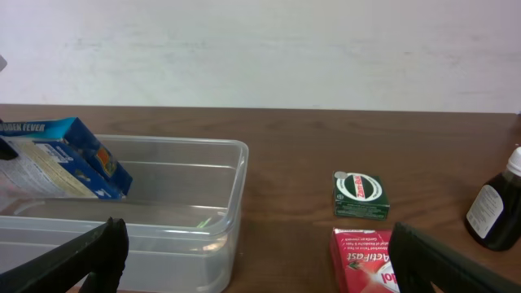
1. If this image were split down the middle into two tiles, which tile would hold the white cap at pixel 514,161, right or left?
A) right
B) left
A
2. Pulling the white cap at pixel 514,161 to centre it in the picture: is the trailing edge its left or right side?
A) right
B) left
A
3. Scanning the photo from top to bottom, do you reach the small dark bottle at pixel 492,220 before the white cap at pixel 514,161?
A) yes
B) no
B
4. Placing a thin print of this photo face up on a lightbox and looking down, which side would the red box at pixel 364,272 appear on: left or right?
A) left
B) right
B
